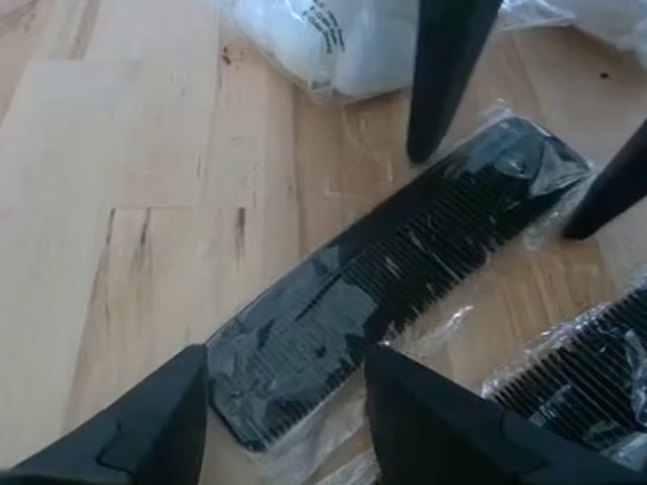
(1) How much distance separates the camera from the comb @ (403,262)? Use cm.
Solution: I'd estimate 13.3 cm.
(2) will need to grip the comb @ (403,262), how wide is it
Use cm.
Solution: I'd estimate 3.0 cm.
